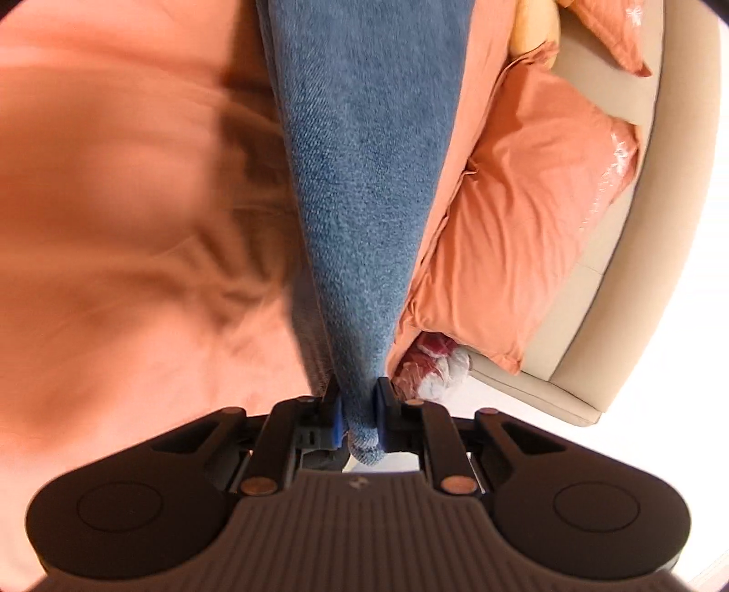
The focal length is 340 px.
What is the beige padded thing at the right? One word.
Headboard
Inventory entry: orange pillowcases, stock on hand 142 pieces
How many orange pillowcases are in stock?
There are 142 pieces in stock.
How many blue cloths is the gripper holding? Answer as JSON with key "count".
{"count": 1}
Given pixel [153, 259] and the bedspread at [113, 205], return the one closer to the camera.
The bedspread at [113, 205].
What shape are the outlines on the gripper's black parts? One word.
Oval
